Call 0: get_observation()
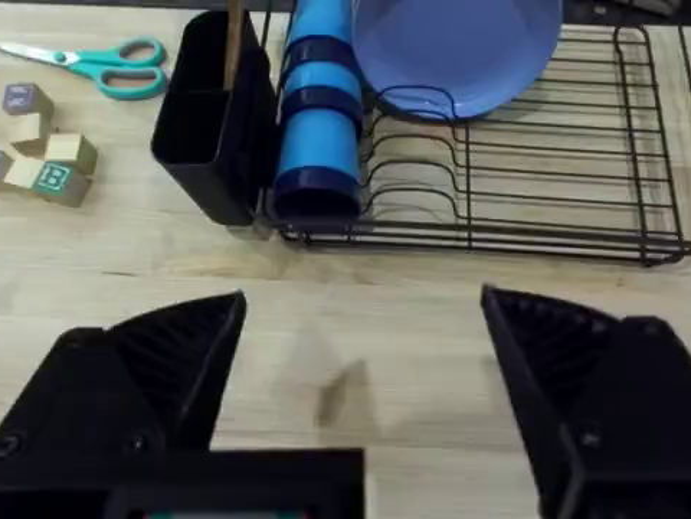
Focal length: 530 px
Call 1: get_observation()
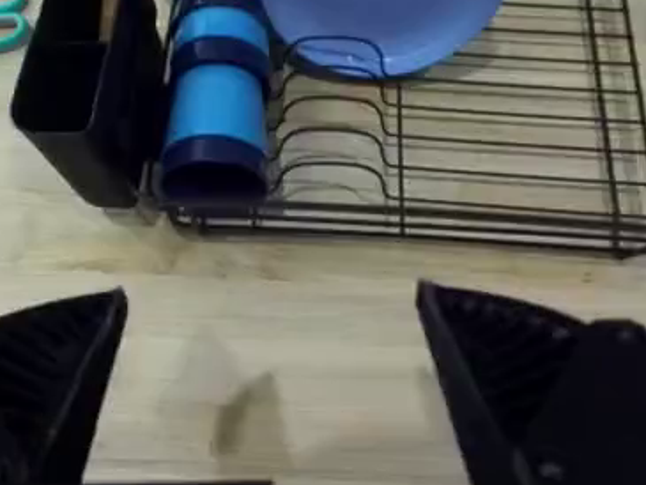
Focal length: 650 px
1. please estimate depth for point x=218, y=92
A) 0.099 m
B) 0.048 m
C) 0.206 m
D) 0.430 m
D)
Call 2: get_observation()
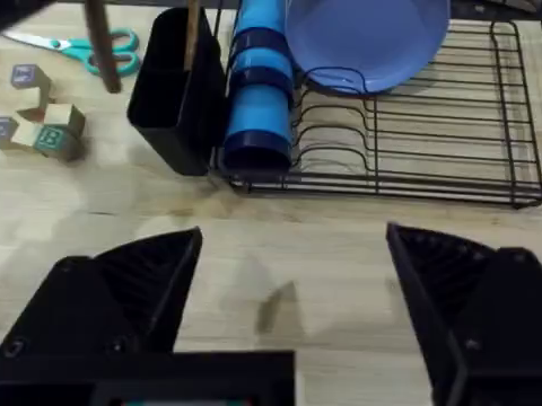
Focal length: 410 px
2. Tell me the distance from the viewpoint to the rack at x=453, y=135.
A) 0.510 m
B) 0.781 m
A)
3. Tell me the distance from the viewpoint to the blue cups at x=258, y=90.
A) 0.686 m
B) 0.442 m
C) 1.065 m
B)
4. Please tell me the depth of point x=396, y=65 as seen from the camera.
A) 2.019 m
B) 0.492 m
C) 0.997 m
B)
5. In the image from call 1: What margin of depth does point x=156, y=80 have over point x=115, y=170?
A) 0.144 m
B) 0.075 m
B)
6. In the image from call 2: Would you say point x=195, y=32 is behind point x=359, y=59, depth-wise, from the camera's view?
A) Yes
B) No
B)
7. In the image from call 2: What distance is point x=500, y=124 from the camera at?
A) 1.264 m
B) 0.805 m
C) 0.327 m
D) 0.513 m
D)
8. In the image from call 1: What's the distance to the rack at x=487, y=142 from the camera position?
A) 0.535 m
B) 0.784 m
A)
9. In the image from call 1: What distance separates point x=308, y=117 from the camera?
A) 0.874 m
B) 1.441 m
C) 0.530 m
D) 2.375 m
C)
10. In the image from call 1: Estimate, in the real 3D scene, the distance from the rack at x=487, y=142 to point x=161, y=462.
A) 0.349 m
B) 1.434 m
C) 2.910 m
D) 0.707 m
A)
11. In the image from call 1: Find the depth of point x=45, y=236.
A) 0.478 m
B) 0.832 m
A)
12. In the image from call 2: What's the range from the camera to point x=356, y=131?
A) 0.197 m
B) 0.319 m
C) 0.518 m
C)
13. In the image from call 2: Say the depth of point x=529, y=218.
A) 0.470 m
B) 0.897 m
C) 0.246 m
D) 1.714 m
A)
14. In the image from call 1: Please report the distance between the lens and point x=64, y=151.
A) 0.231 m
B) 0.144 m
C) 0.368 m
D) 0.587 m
C)
